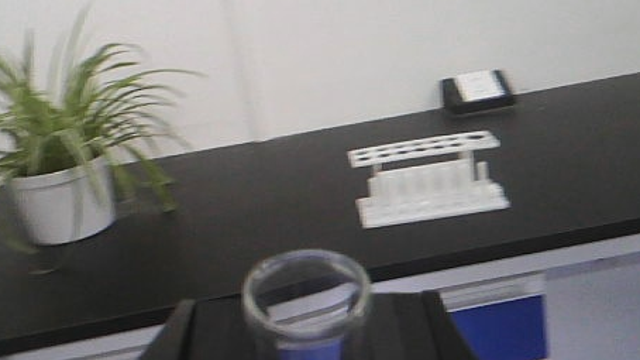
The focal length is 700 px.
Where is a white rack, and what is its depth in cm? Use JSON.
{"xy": [444, 188], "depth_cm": 107.4}
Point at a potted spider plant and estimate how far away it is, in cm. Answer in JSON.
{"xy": [57, 146], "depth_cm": 112.5}
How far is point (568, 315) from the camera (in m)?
1.432
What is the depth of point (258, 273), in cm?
11.1
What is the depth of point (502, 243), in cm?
94.1
